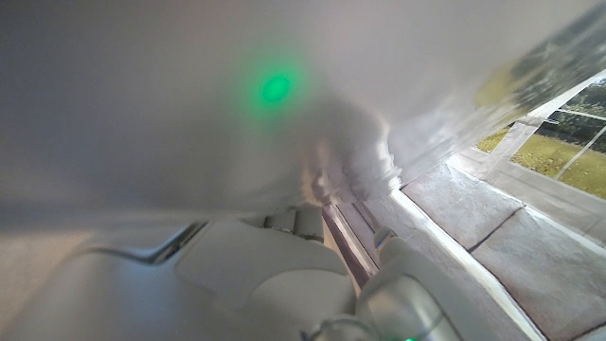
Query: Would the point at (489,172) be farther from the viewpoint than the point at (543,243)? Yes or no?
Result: yes
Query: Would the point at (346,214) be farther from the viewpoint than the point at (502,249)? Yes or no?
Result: yes
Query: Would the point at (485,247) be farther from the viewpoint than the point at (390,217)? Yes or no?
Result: no
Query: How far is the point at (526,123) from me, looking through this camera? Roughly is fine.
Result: 46 cm
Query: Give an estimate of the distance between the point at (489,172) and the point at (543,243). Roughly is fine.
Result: 16 cm
